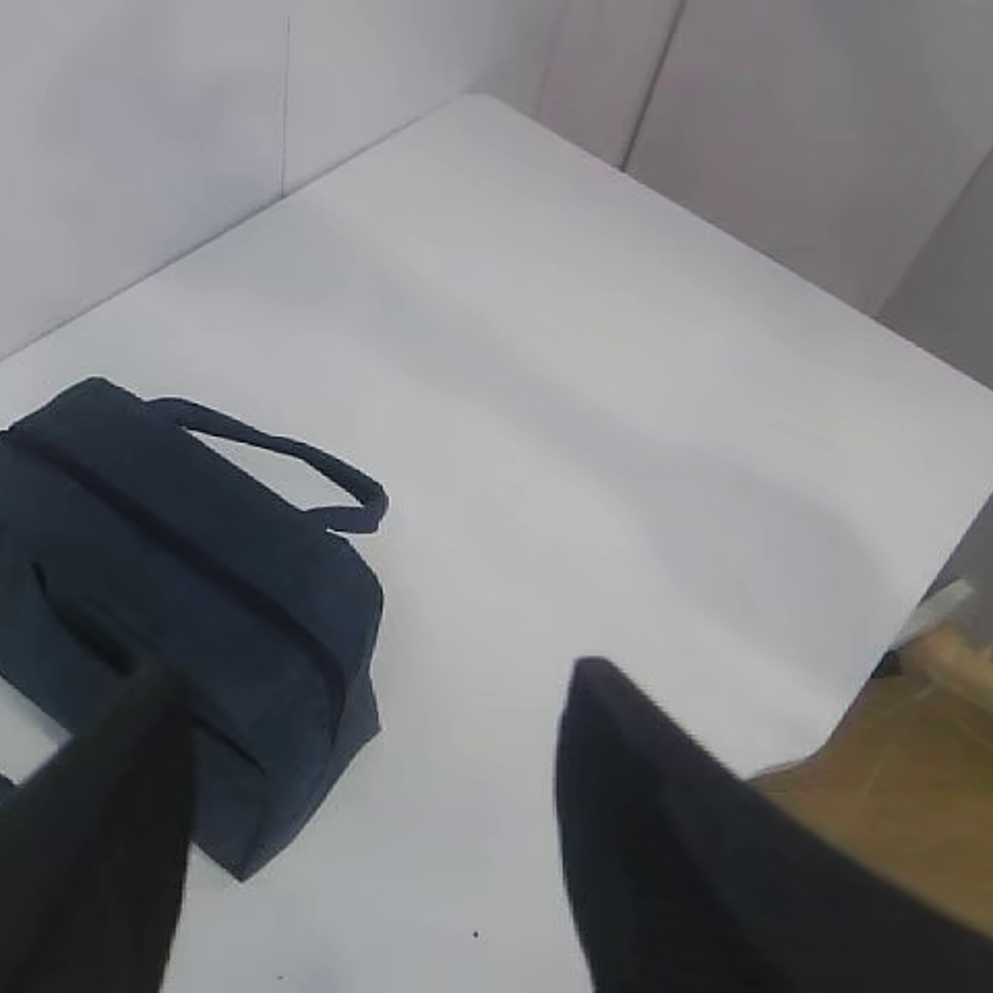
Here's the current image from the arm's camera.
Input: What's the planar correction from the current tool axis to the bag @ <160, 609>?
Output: left: 9.3 cm, down: 14.9 cm
